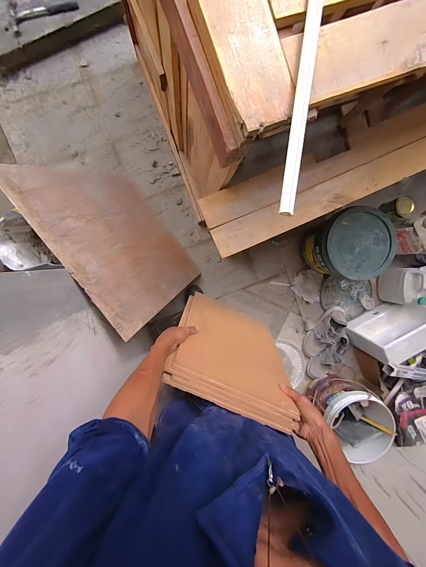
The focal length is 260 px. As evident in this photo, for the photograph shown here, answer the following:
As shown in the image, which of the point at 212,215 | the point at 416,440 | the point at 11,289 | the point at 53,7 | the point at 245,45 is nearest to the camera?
the point at 245,45

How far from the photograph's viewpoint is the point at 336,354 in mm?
1326

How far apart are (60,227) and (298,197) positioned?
2.307 ft

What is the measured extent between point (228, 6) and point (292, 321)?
1263mm

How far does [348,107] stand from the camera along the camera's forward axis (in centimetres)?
124.2

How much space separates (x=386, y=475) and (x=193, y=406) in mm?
1135

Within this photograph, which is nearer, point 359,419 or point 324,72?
point 324,72

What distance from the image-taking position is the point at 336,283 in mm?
1384

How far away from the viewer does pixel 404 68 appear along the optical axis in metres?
0.398

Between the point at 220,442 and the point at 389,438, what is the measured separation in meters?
1.249

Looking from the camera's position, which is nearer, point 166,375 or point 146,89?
point 166,375

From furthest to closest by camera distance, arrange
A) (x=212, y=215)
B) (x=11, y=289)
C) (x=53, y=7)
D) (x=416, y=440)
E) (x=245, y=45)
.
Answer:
(x=416, y=440) > (x=53, y=7) > (x=212, y=215) > (x=11, y=289) > (x=245, y=45)

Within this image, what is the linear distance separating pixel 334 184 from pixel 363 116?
2.807 feet

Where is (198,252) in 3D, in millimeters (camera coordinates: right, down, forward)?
(-74, -160, 1325)

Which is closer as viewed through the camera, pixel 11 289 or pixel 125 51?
pixel 11 289

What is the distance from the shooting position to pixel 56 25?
107.3cm

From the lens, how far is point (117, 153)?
1.253 meters

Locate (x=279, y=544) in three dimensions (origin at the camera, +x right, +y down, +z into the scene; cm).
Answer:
(5.5, 21.7, 21.5)

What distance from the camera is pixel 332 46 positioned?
0.382 metres

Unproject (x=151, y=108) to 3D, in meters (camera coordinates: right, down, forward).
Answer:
(-0.296, -0.839, 1.238)

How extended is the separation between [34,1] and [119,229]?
1022 mm

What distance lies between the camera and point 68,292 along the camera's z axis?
673mm

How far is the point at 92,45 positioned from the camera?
3.903ft
